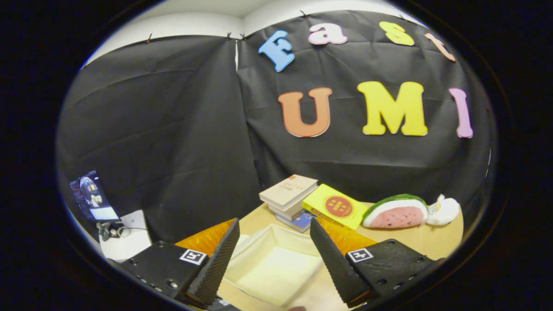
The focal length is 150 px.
> Which of the spot at (291, 94) and the spot at (296, 208) is at the front, depth-wise? Use a full sentence.
Between the spot at (291, 94) and the spot at (296, 208), the one that comes first in depth is the spot at (296, 208).
> Would the spot at (380, 192) be farther from the viewpoint than the spot at (210, 54)? (Y/N)
N.
> Quick one: depth of the spot at (382, 140)? A rough figure will do. Use a full sentence.
In this image, the depth of the spot at (382, 140) is roughly 58cm.
> What's the camera's distance to the spot at (165, 211)? A rough figure will do. Use a full sentence.
Relative to the camera, the spot at (165, 211) sits at a depth of 63cm.
> Find the distance between the spot at (291, 94) and the spot at (382, 140). A rough figure will do. Use a full sentence.
From the spot at (291, 94) to the spot at (382, 140) it is 57cm.
